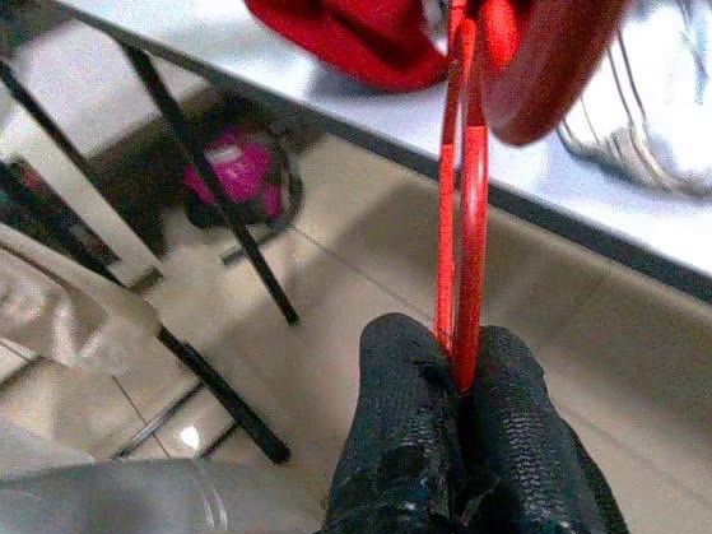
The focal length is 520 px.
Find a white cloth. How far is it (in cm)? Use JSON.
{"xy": [66, 312], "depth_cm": 65.3}
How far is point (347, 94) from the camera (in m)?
0.266
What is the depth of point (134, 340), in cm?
75.6
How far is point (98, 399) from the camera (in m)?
1.111
